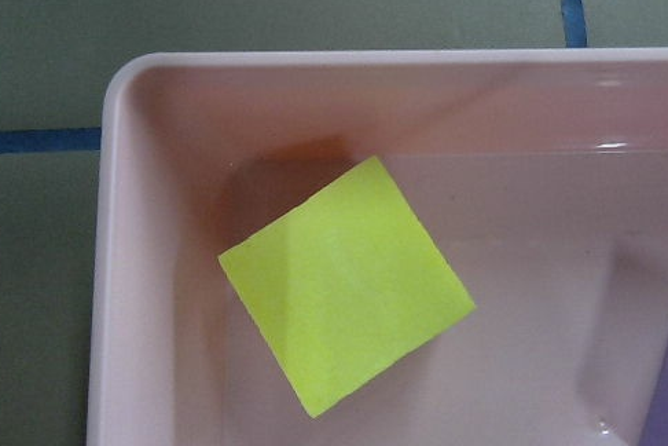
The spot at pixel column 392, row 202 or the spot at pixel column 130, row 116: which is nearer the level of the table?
The spot at pixel column 392, row 202 is lower.
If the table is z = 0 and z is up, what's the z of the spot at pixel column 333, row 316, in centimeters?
It's 6.1 cm up.
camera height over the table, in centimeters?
The camera is at 27.6 cm.
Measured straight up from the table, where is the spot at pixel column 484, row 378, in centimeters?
It's 0.0 cm up.
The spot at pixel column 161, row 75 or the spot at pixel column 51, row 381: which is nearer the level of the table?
The spot at pixel column 51, row 381 is lower.
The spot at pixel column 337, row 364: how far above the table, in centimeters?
Its height is 6.1 cm.
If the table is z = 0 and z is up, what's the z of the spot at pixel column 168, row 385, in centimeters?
It's 5.8 cm up.
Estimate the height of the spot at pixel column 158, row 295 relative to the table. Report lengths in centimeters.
Its height is 6.8 cm.
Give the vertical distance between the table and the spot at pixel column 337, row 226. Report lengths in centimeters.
It's 6.1 cm up.
